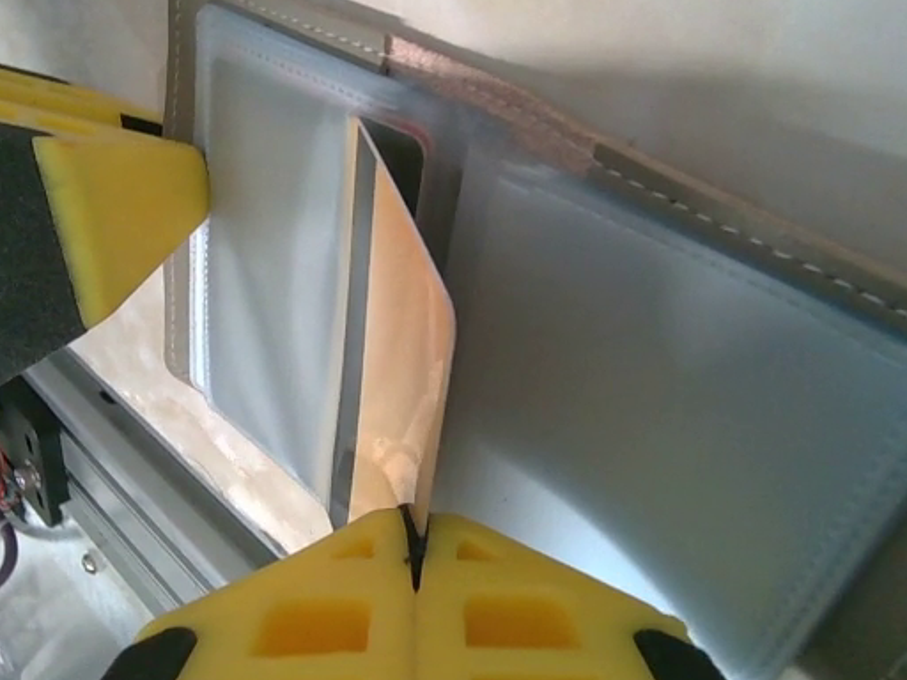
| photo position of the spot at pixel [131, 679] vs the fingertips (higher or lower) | lower |
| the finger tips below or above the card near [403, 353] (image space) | below |
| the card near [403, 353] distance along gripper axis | 27 millimeters |
